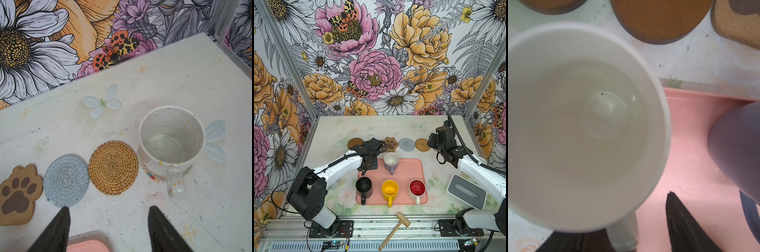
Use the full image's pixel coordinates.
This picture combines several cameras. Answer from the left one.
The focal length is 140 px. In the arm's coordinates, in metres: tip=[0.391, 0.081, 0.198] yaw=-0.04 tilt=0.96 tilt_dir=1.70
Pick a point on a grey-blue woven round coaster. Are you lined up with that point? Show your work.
Grey-blue woven round coaster: pixel (65, 181)
Where the gripper would land if lowered straight down: (134, 210)
Offset right in the image ≈ -0.142 m
Offset up in the image ≈ 0.051 m
Image right, in the arm's axes = (cos(yaw), sin(yaw)) = (cos(-0.04), sin(-0.04)) = (0.999, -0.040)
Image up, in the arm's axes = (-sin(yaw), cos(yaw)) = (0.040, 0.999)
Move = offset right × image right + offset up × image up = -0.142 × (0.999, -0.040) + 0.051 × (0.040, 0.999) = (-0.140, 0.057) m
Goal = tip + move = (0.391, 0.081) + (-0.140, 0.057) = (0.251, 0.138) m
Distance to move = √((-0.140)² + 0.057²) = 0.151 m
Lined up (within 0.02 m)? 0.151 ≥ 0.02, so no
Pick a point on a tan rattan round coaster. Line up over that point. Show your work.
Tan rattan round coaster: pixel (112, 168)
Where the gripper would land if lowered straight down: (134, 210)
Offset right in the image ≈ -0.039 m
Offset up in the image ≈ 0.074 m
Image right, in the arm's axes = (cos(yaw), sin(yaw)) = (cos(-0.04), sin(-0.04)) = (0.999, -0.040)
Image up, in the arm's axes = (-sin(yaw), cos(yaw)) = (0.040, 0.999)
Move = offset right × image right + offset up × image up = -0.039 × (0.999, -0.040) + 0.074 × (0.040, 0.999) = (-0.036, 0.075) m
Goal = tip + move = (0.391, 0.081) + (-0.036, 0.075) = (0.355, 0.156) m
Distance to move = √((-0.036)² + 0.075²) = 0.083 m
Already lined up (within 0.02 m)? 0.083 ≥ 0.02, so no
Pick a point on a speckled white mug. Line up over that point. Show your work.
Speckled white mug: pixel (171, 139)
Where the gripper would land if lowered straight down: (134, 210)
Offset right in the image ≈ 0.083 m
Offset up in the image ≈ 0.119 m
Image right, in the arm's axes = (cos(yaw), sin(yaw)) = (cos(-0.04), sin(-0.04)) = (0.999, -0.040)
Image up, in the arm's axes = (-sin(yaw), cos(yaw)) = (0.040, 0.999)
Move = offset right × image right + offset up × image up = 0.083 × (0.999, -0.040) + 0.119 × (0.040, 0.999) = (0.088, 0.116) m
Goal = tip + move = (0.391, 0.081) + (0.088, 0.116) = (0.479, 0.197) m
Distance to move = √(0.088² + 0.116²) = 0.146 m
Already lined up (within 0.02 m)? 0.146 ≥ 0.02, so no
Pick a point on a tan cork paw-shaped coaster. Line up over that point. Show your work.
Tan cork paw-shaped coaster: pixel (18, 194)
Where the gripper would land if lowered straight down: (134, 210)
Offset right in the image ≈ -0.255 m
Offset up in the image ≈ 0.029 m
Image right, in the arm's axes = (cos(yaw), sin(yaw)) = (cos(-0.04), sin(-0.04)) = (0.999, -0.040)
Image up, in the arm's axes = (-sin(yaw), cos(yaw)) = (0.040, 0.999)
Move = offset right × image right + offset up × image up = -0.255 × (0.999, -0.040) + 0.029 × (0.040, 0.999) = (-0.254, 0.039) m
Goal = tip + move = (0.391, 0.081) + (-0.254, 0.039) = (0.137, 0.120) m
Distance to move = √((-0.254)² + 0.039²) = 0.257 m
Already lined up (within 0.02 m)? 0.257 ≥ 0.02, so no
